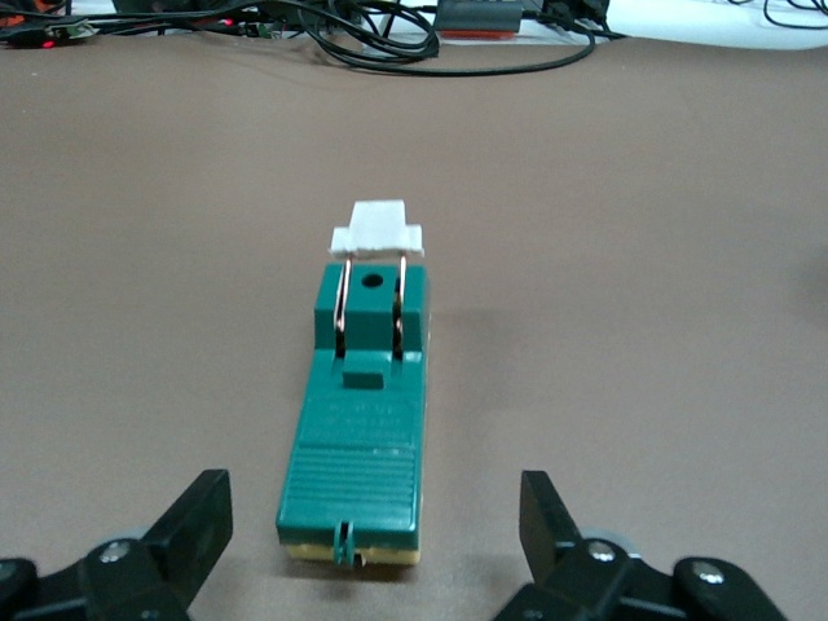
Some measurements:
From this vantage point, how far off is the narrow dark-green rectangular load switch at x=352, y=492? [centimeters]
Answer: 15.6cm
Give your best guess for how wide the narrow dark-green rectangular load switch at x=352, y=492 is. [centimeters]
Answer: 4.3cm
